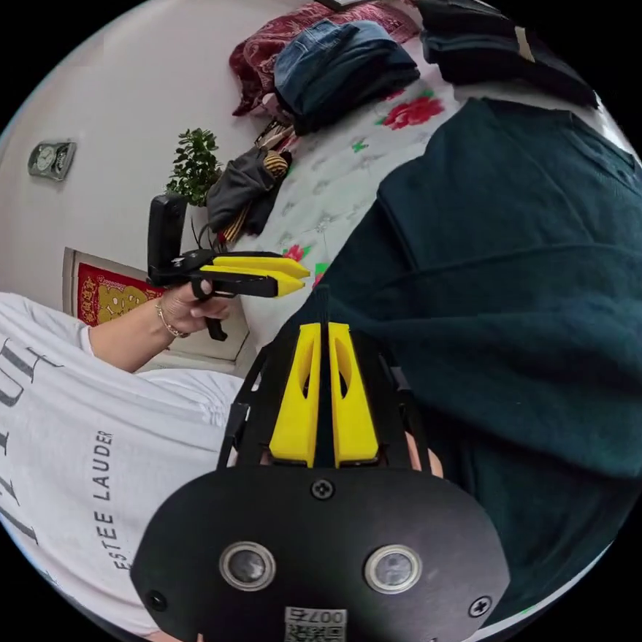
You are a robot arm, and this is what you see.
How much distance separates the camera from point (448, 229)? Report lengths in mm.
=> Approximately 162 mm.
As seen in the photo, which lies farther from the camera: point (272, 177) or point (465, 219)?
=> Farther: point (272, 177)
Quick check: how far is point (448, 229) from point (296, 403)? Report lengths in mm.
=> I get 196 mm.
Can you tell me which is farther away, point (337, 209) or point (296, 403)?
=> Looks like point (337, 209).
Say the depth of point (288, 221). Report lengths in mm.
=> I'd say 422 mm.
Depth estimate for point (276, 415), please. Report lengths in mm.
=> Somewhere near 68 mm.
